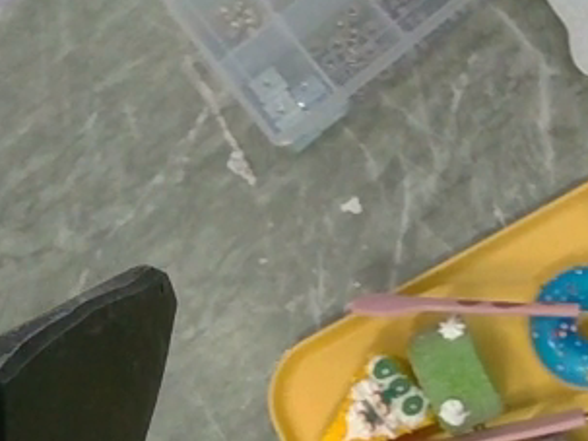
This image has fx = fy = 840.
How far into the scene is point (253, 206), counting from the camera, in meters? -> Approximately 0.535 meters
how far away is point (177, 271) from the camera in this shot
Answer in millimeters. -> Approximately 540 millimeters
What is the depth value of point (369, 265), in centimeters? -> Approximately 50.4 centimeters
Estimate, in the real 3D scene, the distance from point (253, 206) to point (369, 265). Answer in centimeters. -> Approximately 8.4 centimeters
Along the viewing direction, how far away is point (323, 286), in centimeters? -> Approximately 51.0 centimeters
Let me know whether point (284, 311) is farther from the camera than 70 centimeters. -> No
